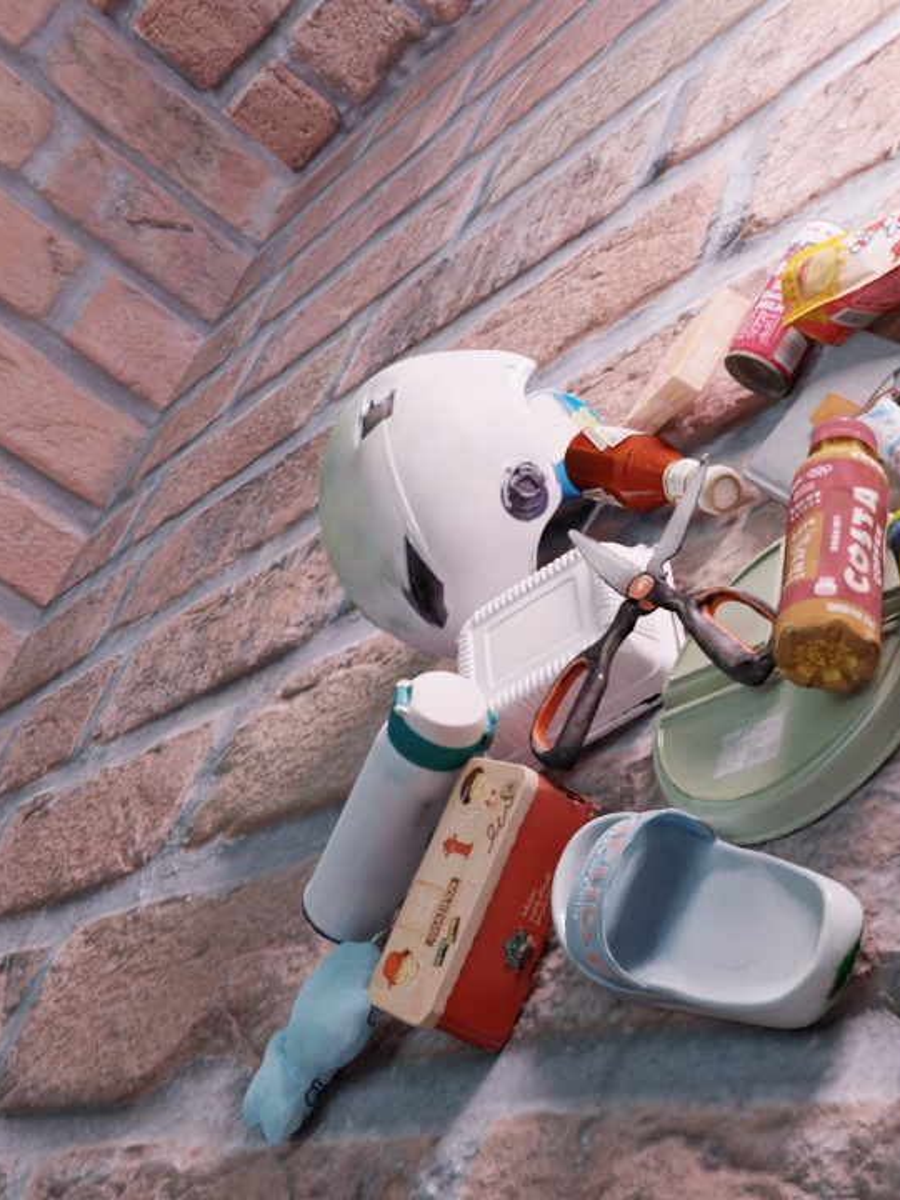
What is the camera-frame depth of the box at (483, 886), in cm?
96.1
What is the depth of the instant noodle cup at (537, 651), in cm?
105.7
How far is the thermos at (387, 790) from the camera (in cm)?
104.7
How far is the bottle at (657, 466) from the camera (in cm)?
115.6
